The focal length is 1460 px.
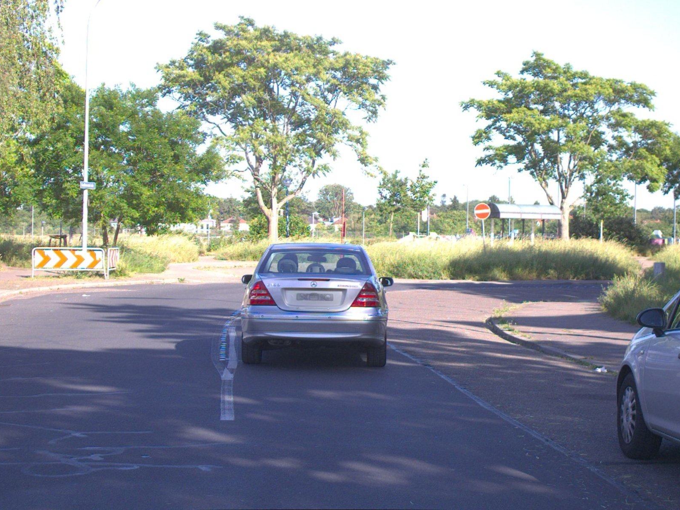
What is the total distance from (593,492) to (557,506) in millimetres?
539

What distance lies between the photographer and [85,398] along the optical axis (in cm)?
1345

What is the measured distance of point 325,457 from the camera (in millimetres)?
9940

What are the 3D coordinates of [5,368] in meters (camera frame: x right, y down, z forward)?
(-3.80, 1.28, 16.45)

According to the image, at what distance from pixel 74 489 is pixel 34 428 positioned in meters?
2.77

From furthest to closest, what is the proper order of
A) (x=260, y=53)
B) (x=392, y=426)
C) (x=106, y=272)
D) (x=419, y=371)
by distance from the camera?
(x=260, y=53) → (x=106, y=272) → (x=419, y=371) → (x=392, y=426)

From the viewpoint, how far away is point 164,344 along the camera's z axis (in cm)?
2000

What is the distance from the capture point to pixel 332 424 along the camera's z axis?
461 inches

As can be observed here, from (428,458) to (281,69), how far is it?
201ft

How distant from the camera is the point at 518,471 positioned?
968cm

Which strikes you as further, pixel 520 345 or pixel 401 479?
pixel 520 345

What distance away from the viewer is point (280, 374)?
15925mm

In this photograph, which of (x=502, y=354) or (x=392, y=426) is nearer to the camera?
(x=392, y=426)

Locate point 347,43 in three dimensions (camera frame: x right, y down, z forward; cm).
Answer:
(41, -1080, 7498)

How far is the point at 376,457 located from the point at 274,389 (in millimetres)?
4507

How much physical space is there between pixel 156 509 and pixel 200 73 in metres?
64.8

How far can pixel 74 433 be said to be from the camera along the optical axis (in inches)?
435

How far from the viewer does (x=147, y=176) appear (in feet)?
167

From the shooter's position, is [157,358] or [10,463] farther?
[157,358]

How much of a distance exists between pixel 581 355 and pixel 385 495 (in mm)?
11045

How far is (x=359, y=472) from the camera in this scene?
9.39m

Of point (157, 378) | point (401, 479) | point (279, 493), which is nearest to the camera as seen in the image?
point (279, 493)

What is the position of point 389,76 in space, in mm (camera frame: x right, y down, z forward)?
(2510, -9011, 74205)
